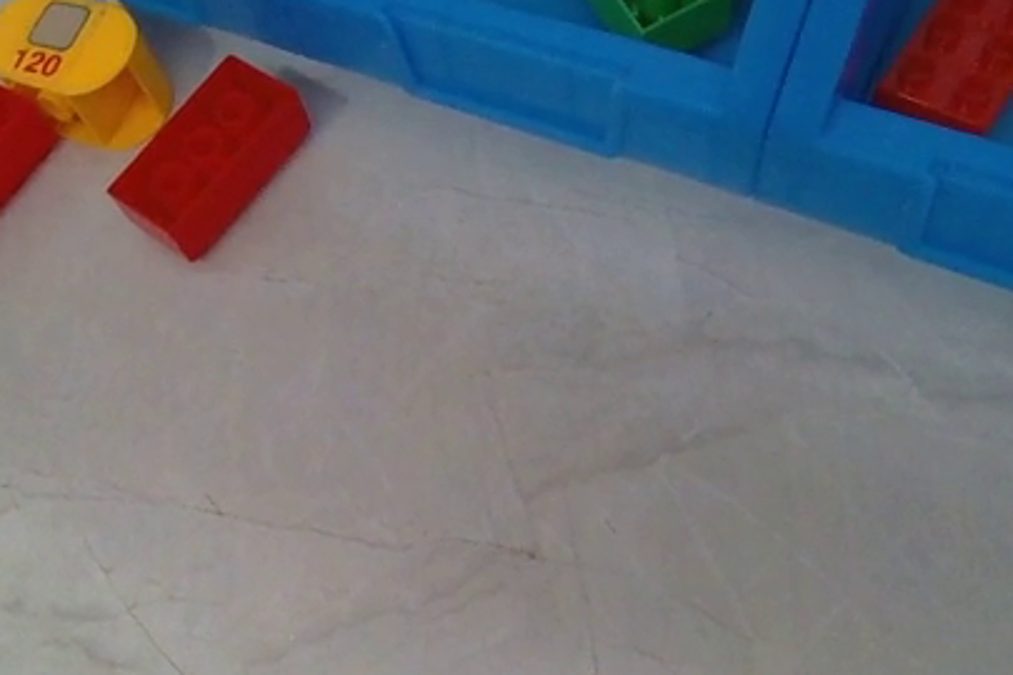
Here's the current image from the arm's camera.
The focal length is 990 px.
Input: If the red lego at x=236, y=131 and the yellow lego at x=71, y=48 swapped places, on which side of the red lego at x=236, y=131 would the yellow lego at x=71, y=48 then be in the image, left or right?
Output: right
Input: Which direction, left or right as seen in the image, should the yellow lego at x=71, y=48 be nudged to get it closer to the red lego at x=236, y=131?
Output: right
